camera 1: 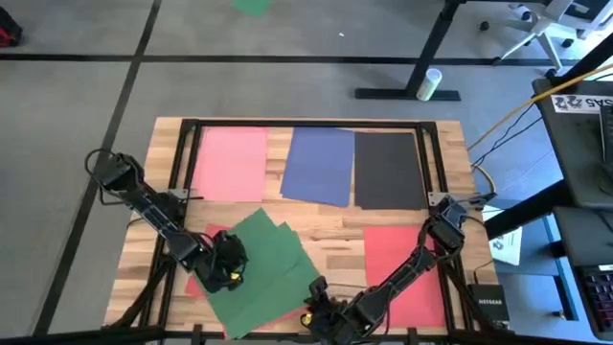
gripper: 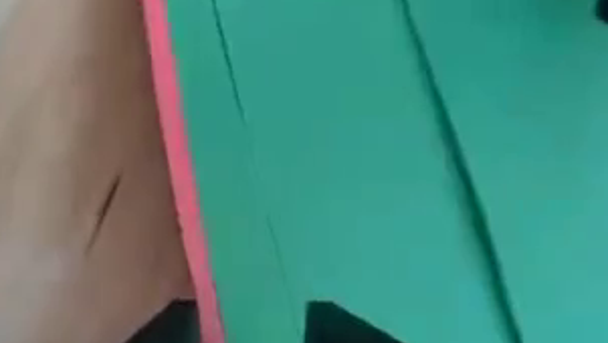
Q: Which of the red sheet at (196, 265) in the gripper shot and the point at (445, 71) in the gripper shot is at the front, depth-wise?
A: red sheet at (196, 265) in the gripper shot
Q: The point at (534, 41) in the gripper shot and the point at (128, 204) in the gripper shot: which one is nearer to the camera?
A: point at (128, 204) in the gripper shot
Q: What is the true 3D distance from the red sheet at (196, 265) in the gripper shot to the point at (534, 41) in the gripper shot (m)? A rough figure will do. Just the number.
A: 0.17
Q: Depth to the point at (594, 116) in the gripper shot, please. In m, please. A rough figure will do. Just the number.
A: 0.28
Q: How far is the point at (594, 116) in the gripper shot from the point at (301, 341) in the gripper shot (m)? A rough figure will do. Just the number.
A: 0.18
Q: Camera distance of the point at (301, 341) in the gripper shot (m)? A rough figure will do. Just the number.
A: 0.15
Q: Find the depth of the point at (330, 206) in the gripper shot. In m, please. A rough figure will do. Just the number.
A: 0.17
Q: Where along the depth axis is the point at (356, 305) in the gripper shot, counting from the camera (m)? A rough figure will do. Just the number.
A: 0.17
